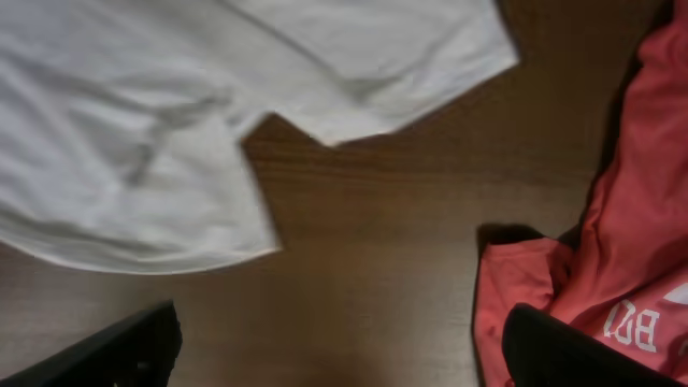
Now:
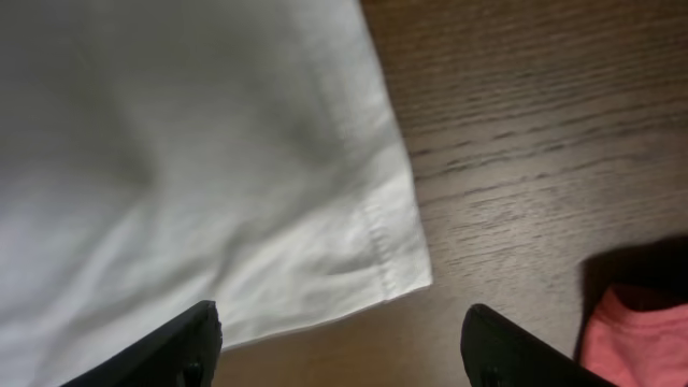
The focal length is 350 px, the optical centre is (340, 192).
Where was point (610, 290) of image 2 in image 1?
[488, 244]
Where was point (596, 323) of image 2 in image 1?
[482, 262]
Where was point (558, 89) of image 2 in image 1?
[466, 149]
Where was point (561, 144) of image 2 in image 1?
[467, 170]
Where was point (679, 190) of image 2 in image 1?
[516, 202]
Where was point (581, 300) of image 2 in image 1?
[477, 250]
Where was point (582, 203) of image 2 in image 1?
[476, 198]
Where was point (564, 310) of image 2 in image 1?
[469, 254]
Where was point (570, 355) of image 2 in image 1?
[472, 285]
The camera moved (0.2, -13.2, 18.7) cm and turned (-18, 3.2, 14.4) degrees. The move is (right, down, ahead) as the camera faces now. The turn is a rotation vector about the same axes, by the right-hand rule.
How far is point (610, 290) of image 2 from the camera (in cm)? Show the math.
Match in image 1: (488, 244)
Lens distortion: small
Corrected for the turn = (488, 244) rotated by (18, -3.2, -14.4) degrees = (462, 98)
Shift in y = 98 - 290 = -192 px
Pixels from centre = 98 - 192 = -94 px
Depth = (focal length * move down - pixels from centre * move ahead) / shift = (350 * (-13.2) - (-94) * 18.7) / (-192) = (-4620 - (-1757.8)) / (-192) = -2862.2 / (-192) = 14.9 cm
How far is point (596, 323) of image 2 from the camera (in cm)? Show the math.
Match in image 1: (482, 262)
Lens distortion: small
Corrected for the turn = (482, 262) rotated by (18, -3.2, -14.4) degrees = (459, 117)
Shift in y = 117 - 323 = -206 px
Pixels from centre = 117 - 192 = -75 px
Depth = (focal length * move down - pixels from centre * move ahead) / shift = (350 * (-13.2) - (-75) * 18.7) / (-206) = (-4620 - (-1402.5)) / (-206) = -3217.5 / (-206) = 15.6 cm
